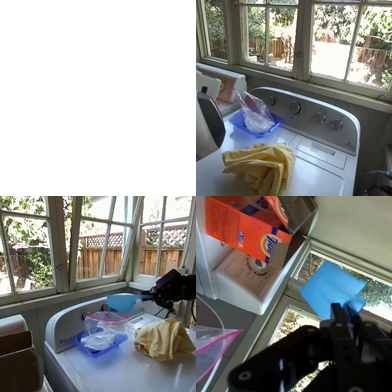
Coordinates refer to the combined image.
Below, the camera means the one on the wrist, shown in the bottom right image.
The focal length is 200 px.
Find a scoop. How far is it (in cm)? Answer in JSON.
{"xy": [331, 287], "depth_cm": 17.9}
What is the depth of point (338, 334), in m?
0.115
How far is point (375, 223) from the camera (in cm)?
106.6
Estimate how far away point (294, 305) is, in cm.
103.0
